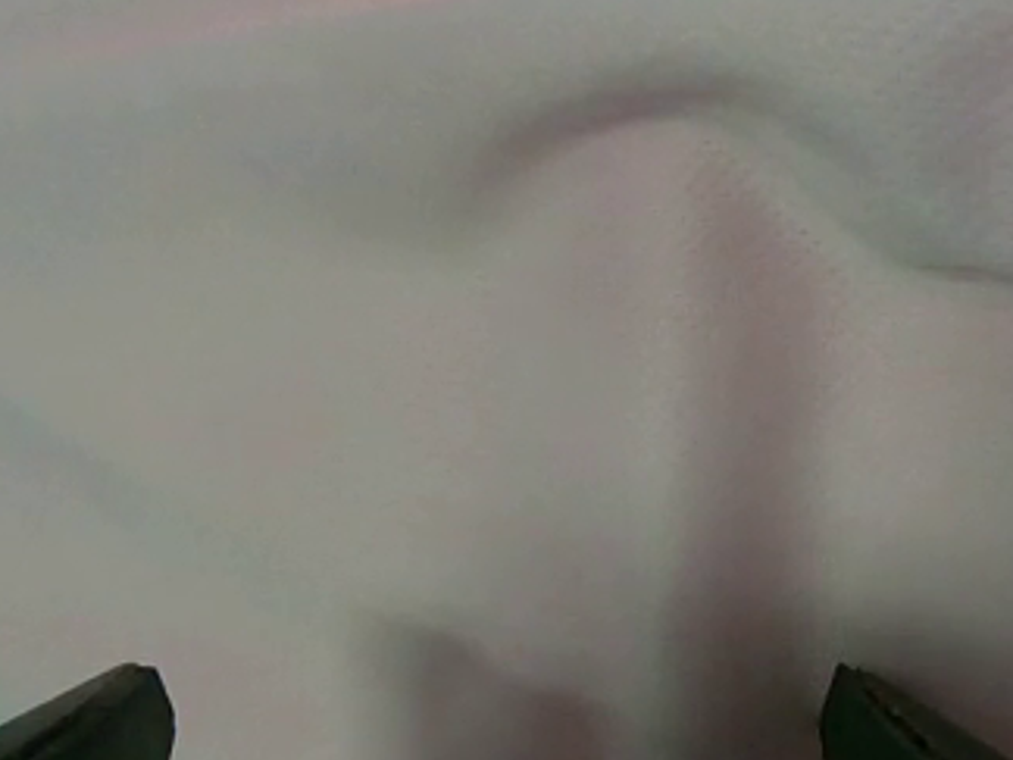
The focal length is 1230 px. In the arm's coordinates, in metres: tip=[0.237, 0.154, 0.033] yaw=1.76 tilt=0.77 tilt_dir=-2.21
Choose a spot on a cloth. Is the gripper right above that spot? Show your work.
Cloth: pixel (495, 283)
Going straight down, the gripper lands at: (579, 642)
Gap right in the picture ≈ -0.014 m
Gap up in the picture ≈ 0.046 m
Picture right, in the arm's axes = (cos(yaw), sin(yaw)) = (cos(1.76), sin(1.76)) = (-0.188, 0.982)
Picture up, in the arm's axes = (-sin(yaw), cos(yaw)) = (-0.982, -0.188)
Move = gap right * picture right + gap up * picture up = -0.014 * (-0.188, 0.982) + 0.046 * (-0.982, -0.188) = (-0.043, -0.022) m
New position = tip + move = (0.237, 0.154) + (-0.043, -0.022) = (0.194, 0.132) m
Length of the move = sqrt((-0.043)^2 + (-0.022)^2) = 0.048 m
Lined up (within 0.02 m)? 0.048 >= 0.02, so no
